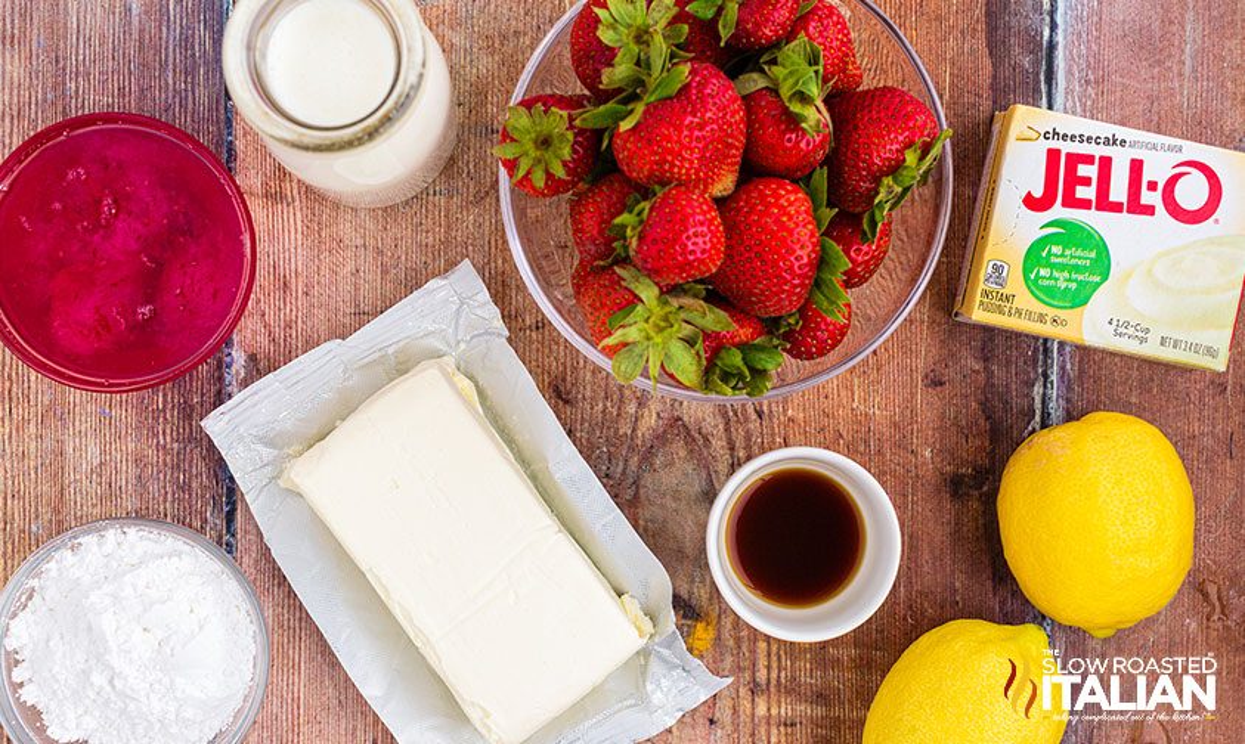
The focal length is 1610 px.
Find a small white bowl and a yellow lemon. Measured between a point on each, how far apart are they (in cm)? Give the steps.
Small white bowl: at (860, 582), depth ≈ 55.8 cm
Yellow lemon: at (1096, 520), depth ≈ 53.0 cm
Offset across the image ≈ 7.8 cm
Depth offset = 55.8 − 53.0 = 2.8 cm
Total distance = √(offset across the image² + depth offset²) = √(7.8² + 2.8²) = 8.3 cm
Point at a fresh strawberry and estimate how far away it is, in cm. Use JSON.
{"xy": [678, 129], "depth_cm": 45.8}
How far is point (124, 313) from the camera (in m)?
0.53
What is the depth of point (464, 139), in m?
0.56
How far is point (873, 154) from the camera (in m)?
0.48
